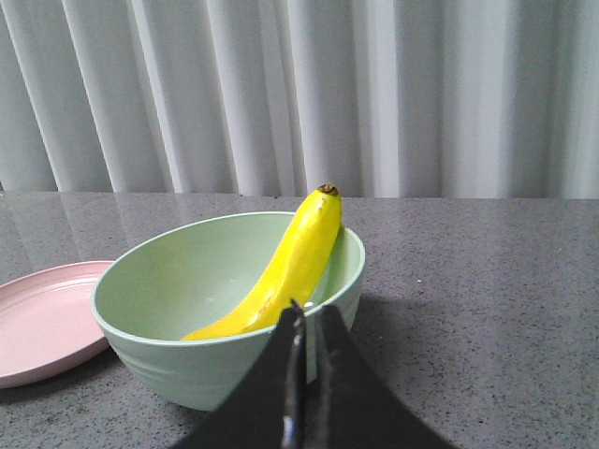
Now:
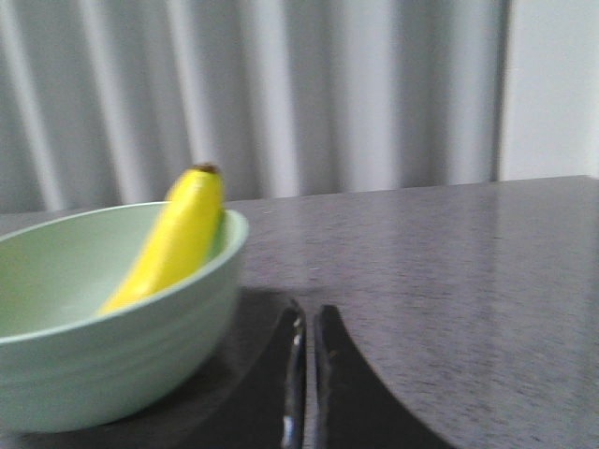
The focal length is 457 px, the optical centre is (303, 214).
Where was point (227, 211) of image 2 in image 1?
[347, 230]
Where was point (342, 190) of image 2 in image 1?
[447, 193]
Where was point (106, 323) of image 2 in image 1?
[260, 339]
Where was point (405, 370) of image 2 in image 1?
[514, 403]
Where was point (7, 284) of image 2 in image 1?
[160, 276]
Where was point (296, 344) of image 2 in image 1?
on the gripper
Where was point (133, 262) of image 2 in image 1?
[259, 263]
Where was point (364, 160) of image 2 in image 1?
[473, 165]
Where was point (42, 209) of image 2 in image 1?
[169, 190]
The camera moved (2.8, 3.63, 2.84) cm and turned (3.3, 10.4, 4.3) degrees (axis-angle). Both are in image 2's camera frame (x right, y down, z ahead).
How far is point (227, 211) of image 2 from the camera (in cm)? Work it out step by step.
In image 1: (347, 230)
Lens distortion: small
Corrected for the turn = (347, 230) rotated by (-3.3, -10.4, -4.3) degrees = (266, 256)
Disparity in y = 256 - 211 = 45 px
Pixels from centre = 256 - 214 = 42 px
Depth = (focal length * move down - pixels from centre * move ahead) / disparity = (457 * 3.63 - 42 * 2.84) / 45 = (1658.91 - 119.28) / 45 = 1539.63 / 45 = 34.2 cm
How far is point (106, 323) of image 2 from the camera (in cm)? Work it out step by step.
In image 1: (260, 339)
Lens distortion: small
Corrected for the turn = (260, 339) rotated by (-3.3, -10.4, -4.3) degrees = (184, 379)
Disparity in x = 184 - 106 = 78 px
Pixels from centre = 184 - 303 = -119 px
Depth = (focal length * move right - pixels from centre * move ahead) / disparity = (457 * 2.8 - (-119) * 2.84) / 78 = (1279.6 - (-337.96)) / 78 = 1617.56 / 78 = 20.7 cm
